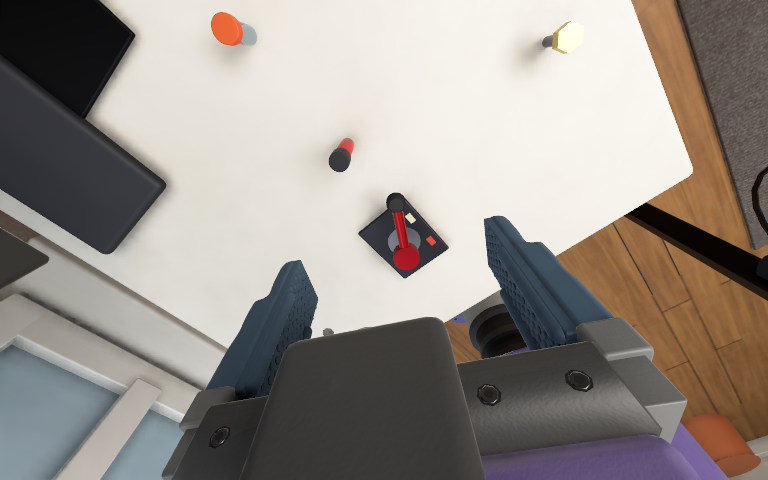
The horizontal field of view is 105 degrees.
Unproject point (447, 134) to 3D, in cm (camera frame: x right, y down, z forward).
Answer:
(7.3, -12.1, 34.0)

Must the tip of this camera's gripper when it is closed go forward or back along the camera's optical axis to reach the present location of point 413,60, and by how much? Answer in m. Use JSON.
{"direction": "forward", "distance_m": 0.147}

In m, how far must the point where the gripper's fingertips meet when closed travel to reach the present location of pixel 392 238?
0.24

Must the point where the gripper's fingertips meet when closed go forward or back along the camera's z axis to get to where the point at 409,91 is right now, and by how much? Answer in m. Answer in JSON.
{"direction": "forward", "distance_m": 0.161}

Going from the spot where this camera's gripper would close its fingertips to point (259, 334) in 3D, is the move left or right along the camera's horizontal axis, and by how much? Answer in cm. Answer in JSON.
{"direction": "left", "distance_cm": 5.3}

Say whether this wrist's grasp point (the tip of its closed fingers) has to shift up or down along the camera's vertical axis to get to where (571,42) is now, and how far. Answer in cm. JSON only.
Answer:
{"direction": "up", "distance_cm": 18.5}

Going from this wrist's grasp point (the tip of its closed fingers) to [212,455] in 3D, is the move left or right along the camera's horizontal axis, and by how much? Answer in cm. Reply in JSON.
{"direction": "left", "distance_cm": 4.3}

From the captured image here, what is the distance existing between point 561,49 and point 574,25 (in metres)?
0.02

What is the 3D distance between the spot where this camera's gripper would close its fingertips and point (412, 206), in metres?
0.23

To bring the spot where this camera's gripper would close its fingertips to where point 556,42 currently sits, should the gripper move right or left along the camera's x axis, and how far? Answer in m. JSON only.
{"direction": "right", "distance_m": 0.147}

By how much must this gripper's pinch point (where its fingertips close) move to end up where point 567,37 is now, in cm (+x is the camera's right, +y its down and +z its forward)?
(15.4, -18.8, 10.1)

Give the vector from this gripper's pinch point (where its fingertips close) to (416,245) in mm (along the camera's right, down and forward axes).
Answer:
(38, -4, 245)

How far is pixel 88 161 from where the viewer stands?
336 millimetres

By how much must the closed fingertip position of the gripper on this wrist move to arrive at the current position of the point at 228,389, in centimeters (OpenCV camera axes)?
(-5.3, 3.4, -6.7)

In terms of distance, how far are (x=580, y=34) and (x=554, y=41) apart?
0.065 feet

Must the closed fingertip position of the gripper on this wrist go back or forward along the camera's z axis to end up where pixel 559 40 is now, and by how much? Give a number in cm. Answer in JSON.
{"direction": "forward", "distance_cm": 10.3}

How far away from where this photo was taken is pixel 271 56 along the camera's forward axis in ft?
0.99

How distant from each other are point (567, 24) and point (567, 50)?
0.02 m

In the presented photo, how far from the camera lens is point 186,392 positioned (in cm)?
84.7

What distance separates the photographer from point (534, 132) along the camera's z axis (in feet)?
1.11
